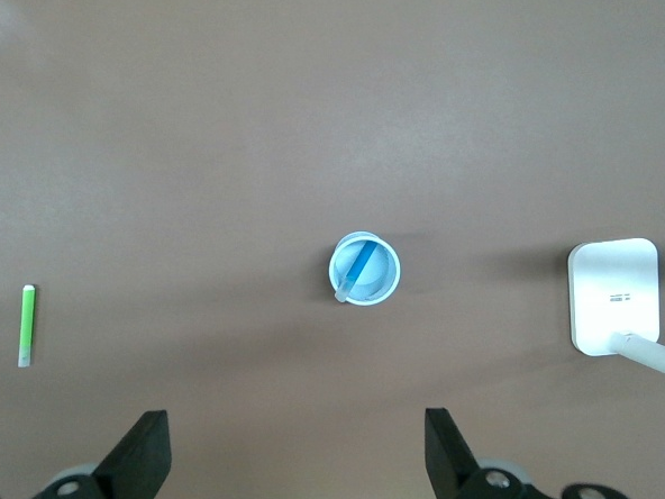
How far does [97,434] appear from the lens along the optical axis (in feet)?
2.276

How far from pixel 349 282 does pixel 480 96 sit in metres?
0.323

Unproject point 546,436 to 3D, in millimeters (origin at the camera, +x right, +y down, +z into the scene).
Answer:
(334, 292, 672)

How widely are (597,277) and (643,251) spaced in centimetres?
7.3

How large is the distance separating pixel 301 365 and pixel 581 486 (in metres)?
0.596

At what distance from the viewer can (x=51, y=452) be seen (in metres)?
0.700

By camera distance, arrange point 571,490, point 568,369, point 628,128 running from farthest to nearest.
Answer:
point 568,369
point 628,128
point 571,490

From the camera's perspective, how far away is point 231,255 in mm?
655

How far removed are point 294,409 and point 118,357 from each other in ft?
0.957

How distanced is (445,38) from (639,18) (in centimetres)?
26.3

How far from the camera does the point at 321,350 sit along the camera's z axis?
66.7 cm

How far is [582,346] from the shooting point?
2.103 feet

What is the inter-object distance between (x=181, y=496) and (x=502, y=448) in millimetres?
527

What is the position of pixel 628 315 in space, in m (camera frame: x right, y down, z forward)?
(0.429, 0.096, 0.629)

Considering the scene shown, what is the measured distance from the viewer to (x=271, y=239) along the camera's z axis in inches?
25.61

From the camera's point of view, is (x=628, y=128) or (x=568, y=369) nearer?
(x=628, y=128)

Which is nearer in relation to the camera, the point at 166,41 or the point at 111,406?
the point at 166,41

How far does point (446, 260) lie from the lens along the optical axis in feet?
2.121

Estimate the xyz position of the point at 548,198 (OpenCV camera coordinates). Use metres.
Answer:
(0.313, -0.074, 0.632)

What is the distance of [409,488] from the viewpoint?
2.257 ft

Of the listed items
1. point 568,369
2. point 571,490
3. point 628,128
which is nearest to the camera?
point 571,490

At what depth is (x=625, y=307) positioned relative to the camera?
62.9 cm

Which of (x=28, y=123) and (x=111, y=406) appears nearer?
(x=28, y=123)
